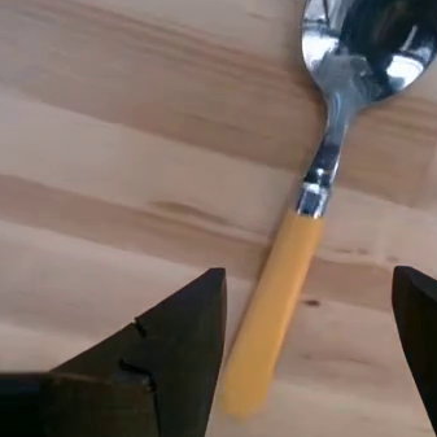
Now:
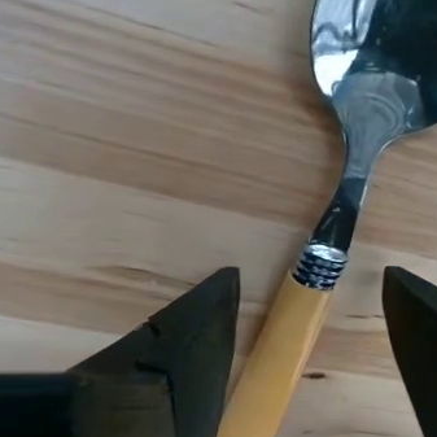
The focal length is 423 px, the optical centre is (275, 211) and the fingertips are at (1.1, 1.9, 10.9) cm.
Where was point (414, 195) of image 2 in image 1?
[380, 151]
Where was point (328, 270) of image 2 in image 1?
[318, 203]
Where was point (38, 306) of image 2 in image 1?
[116, 235]
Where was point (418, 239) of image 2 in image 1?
[387, 187]
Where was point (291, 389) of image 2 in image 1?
[286, 323]
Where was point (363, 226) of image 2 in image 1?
[344, 174]
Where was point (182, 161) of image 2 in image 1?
[214, 122]
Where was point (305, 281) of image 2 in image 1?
[301, 213]
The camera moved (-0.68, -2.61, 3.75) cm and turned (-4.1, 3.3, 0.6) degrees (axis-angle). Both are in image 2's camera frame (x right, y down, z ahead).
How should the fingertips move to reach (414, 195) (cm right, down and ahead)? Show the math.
In image 1: (380, 151)
Lens distortion: small
Corrected for the turn = (380, 151) rotated by (4.1, -3.3, -0.6) degrees = (355, 120)
Shift in y = 120 − 195 = -75 px
Pixels from centre = 120 − 211 = -91 px
Depth = (focal length × move down − pixels from centre × move ahead) ÷ shift = (423 × (-2.61) − (-91) × 3.75) ÷ (-75) = (-1104.03 − (-341.25)) ÷ (-75) = -762.78 ÷ (-75) = 10.2 cm
Right of the camera = (x − centre x) × depth ÷ focal length = (414 − 275) × 10.2 ÷ 423 = 3.4 cm
Down from the camera = (y − centre y) × depth ÷ focal length = (195 − 211) × 10.2 ÷ 423 = -0.4 cm
From the fingertips = (right, down, depth) − fingertips = (3.4, -0.4, 10.2) − (1.1, 1.9, 10.9) = (2.3, -2.3, -0.7) cm
Would closing now pinch that exact spot? no
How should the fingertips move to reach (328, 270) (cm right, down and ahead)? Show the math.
In image 1: (318, 203)
Lens distortion: small
Corrected for the turn = (318, 203) rotated by (4.1, -3.3, -0.6) degrees = (293, 172)
Shift in y = 172 − 270 = -98 px
Pixels from centre = 172 − 211 = -39 px
Depth = (focal length × move down − pixels from centre × move ahead) ÷ shift = (423 × (-2.61) − (-39) × 3.75) ÷ (-98) = (-1104.03 − (-146.25)) ÷ (-98) = -957.78 ÷ (-98) = 9.8 cm
Right of the camera = (x − centre x) × depth ÷ focal length = (328 − 275) × 9.8 ÷ 423 = 1.2 cm
Down from the camera = (y − centre y) × depth ÷ focal length = (270 − 211) × 9.8 ÷ 423 = 1.4 cm
From the fingertips = (right, down, depth) − fingertips = (1.2, 1.4, 9.8) − (1.1, 1.9, 10.9) = (0.1, -0.5, -1.1) cm
Would closing now pinch that exact spot? yes
